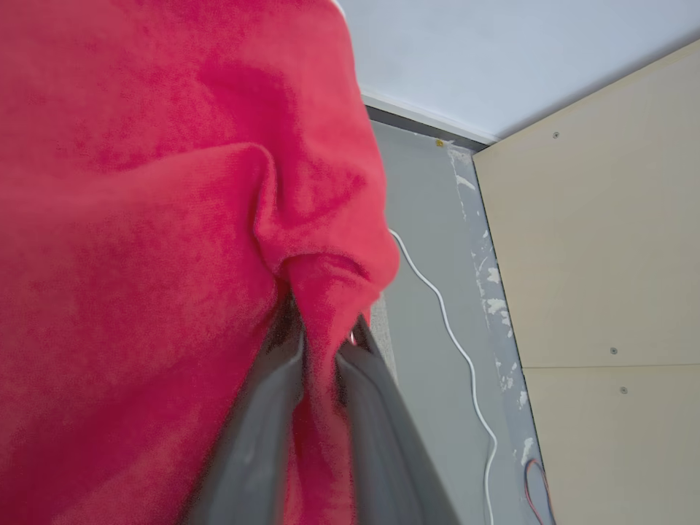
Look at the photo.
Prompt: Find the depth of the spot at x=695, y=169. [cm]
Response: approximately 64.9 centimeters

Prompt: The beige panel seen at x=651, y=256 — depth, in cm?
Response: approximately 68.2 centimeters

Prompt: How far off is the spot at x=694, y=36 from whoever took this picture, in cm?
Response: approximately 67.4 centimeters

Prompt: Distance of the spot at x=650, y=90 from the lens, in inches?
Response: approximately 28.3 inches

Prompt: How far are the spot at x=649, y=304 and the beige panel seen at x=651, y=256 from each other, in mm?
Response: approximately 90 millimeters

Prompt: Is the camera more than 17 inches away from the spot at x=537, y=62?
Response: yes

